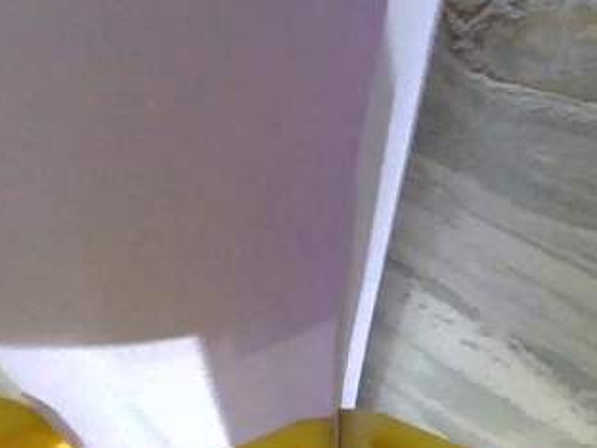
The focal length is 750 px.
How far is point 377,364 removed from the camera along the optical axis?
135mm

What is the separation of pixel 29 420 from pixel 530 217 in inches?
3.18

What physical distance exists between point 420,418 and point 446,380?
0.47 inches

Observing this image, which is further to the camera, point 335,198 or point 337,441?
point 335,198

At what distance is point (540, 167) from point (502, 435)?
4.5 centimetres

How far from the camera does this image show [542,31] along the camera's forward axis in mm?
88

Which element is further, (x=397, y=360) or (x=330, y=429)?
(x=397, y=360)

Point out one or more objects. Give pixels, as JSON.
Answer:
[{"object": "paper plane", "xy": [136, 92]}]

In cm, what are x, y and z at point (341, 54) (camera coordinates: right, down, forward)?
(0.6, -2.5, 11.0)

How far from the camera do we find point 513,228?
102mm

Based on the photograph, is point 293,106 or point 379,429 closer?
point 379,429

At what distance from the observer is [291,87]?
0.117 metres

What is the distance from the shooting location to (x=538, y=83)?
0.091 m

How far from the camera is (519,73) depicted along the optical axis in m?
0.093

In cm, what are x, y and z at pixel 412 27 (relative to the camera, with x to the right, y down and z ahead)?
(1.6, -2.7, 10.2)

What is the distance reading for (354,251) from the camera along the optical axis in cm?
12.0

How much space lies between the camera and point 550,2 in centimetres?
8.6

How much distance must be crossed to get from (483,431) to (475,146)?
4.7 centimetres
